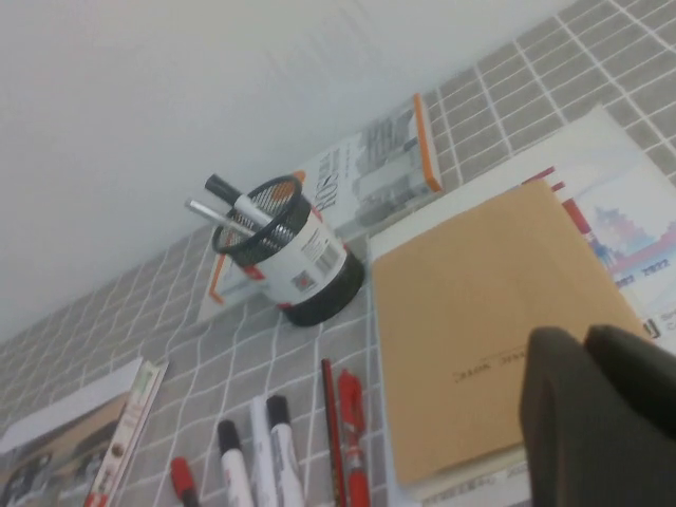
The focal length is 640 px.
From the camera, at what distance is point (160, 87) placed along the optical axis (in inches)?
30.06

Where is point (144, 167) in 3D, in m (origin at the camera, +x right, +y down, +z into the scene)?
(-0.241, -0.122, 0.834)

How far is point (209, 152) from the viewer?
81.6 centimetres

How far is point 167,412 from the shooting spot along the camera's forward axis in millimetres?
568

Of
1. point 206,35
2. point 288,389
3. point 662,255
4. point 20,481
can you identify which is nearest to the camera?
point 662,255

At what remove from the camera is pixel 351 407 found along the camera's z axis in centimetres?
42.0

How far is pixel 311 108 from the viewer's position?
774mm

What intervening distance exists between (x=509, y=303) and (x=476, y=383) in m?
0.058

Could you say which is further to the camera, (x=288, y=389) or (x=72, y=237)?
(x=72, y=237)

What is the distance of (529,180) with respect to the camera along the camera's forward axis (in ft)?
1.542

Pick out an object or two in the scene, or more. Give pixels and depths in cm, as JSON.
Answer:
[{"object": "pen holder", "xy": [301, 255], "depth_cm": 49.5}, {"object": "brown notebook", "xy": [475, 318], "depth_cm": 38.1}]

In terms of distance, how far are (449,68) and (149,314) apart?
1.487 feet

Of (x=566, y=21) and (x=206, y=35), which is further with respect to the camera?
(x=206, y=35)

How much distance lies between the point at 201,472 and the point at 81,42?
0.517m

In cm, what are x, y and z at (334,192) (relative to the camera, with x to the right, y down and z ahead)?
(0.5, -6.9, 64.5)

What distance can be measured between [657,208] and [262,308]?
34.9 cm

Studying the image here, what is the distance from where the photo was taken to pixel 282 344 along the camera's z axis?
53.6 cm

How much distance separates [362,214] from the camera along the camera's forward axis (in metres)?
0.577
